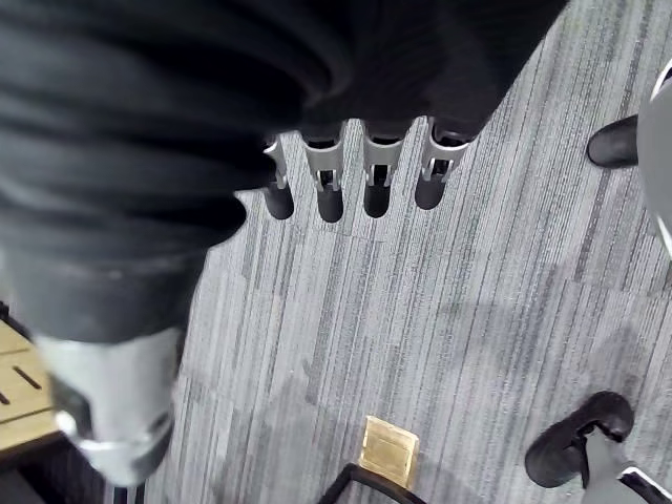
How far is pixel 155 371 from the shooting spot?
6.4 centimetres

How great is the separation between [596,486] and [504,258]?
32.8 cm

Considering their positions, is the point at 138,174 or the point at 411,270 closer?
the point at 138,174

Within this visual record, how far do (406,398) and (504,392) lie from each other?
0.569 feet

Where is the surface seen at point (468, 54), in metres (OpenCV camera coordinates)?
(0.028, -0.042, 0.063)

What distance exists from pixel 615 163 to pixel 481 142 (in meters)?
0.193

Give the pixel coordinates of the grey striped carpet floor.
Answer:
(473,315)

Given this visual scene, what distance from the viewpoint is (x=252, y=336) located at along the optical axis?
81.5cm

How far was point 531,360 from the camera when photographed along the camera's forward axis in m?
0.530

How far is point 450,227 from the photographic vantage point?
0.588 metres

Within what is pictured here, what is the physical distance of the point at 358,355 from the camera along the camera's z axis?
2.213 feet

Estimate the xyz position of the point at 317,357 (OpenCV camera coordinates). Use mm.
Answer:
(-22, 212, 722)

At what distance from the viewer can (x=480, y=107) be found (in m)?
0.082

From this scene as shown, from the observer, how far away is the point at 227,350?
85.6 centimetres

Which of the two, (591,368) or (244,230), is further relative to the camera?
(244,230)

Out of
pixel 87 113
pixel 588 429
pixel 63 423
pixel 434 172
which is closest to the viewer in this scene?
pixel 87 113

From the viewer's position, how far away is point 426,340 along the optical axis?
608 millimetres

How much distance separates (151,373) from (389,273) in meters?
0.602
